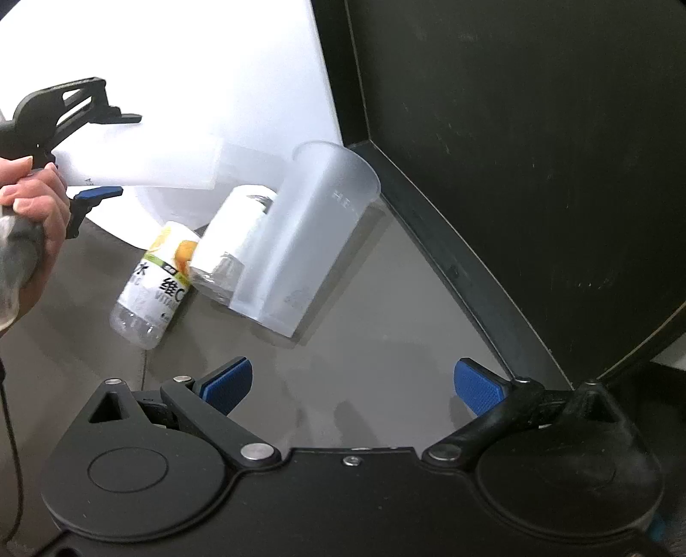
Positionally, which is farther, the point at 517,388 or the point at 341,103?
the point at 341,103

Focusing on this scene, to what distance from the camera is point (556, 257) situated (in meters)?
0.158

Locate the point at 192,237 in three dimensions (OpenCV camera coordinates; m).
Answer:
(-0.163, -0.044, 0.295)

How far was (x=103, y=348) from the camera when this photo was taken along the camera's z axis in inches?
11.33

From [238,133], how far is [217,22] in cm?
14.3

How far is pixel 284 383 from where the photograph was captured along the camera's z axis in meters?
0.234

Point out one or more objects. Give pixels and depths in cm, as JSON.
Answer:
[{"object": "white panel", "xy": [193, 64], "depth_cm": 26.0}, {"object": "orange-and-green label", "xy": [160, 282], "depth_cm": 27.0}, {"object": "white label", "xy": [231, 244], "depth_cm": 25.3}, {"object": "black ledge", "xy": [450, 266], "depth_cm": 24.9}, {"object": "dark wall", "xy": [514, 150], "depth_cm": 15.4}]

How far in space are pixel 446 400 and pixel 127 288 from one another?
300 mm

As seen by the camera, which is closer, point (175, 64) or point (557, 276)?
point (557, 276)

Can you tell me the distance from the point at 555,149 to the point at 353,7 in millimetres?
216

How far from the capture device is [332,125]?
351 millimetres

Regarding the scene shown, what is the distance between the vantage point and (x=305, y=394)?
226 millimetres

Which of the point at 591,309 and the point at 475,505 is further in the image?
the point at 591,309

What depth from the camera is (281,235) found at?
0.240 meters

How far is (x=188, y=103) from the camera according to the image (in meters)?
0.294

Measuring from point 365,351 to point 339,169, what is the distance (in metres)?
0.142

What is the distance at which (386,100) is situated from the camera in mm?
263

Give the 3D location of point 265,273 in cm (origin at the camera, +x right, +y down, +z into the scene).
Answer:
(-6.5, -0.6, 23.2)
